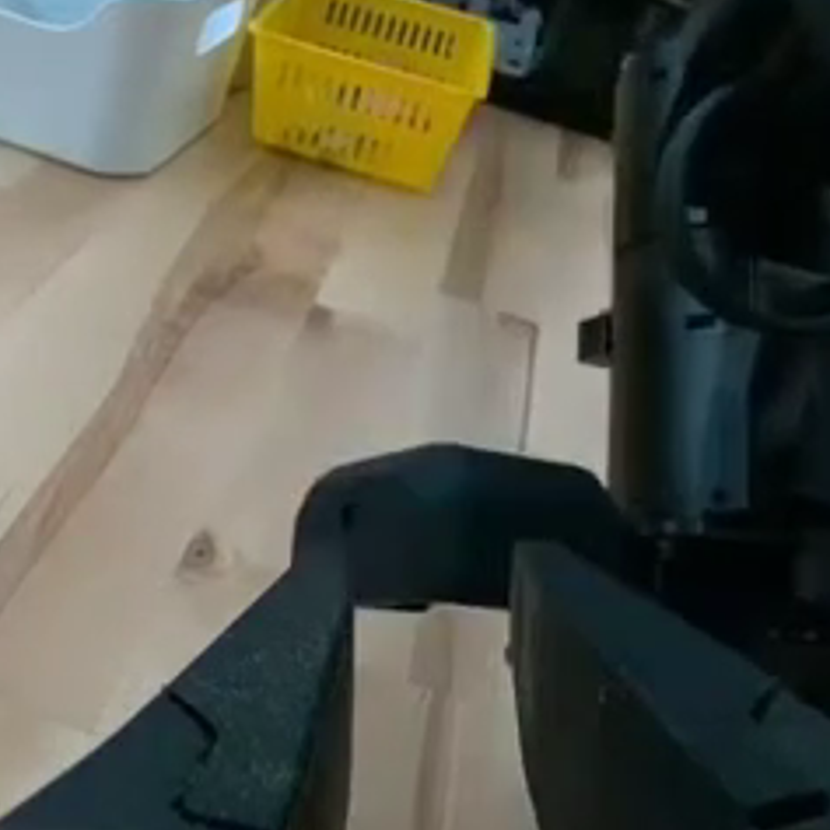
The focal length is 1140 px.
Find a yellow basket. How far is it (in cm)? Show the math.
Position in the image: (383, 82)
Opposite edges: (257, 46), (472, 111)
Size in the image = sqrt((472 - 257)^2 + (111 - 46)^2) = 225 px
Physical size: about 10.2 cm
Depth = focal length * physical size / size in the image = 1140 * 10.2 / 225 = 51.7 cm
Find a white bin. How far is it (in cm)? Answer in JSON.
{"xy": [103, 43], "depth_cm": 44.3}
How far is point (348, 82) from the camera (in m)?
0.52
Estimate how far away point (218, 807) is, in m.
0.06
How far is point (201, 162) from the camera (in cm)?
51.9
